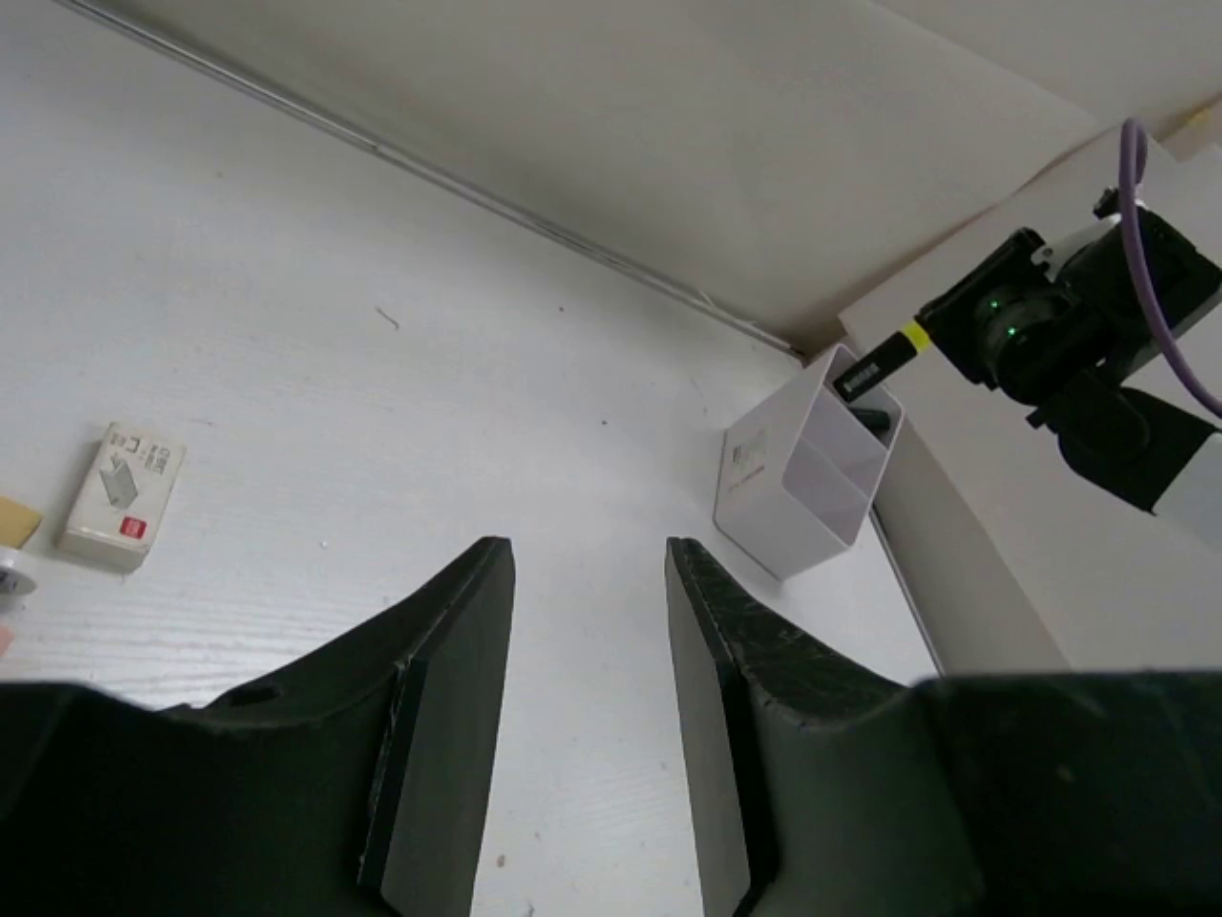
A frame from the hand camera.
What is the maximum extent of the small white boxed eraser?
5.8 centimeters
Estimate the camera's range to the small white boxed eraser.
29.6 centimeters
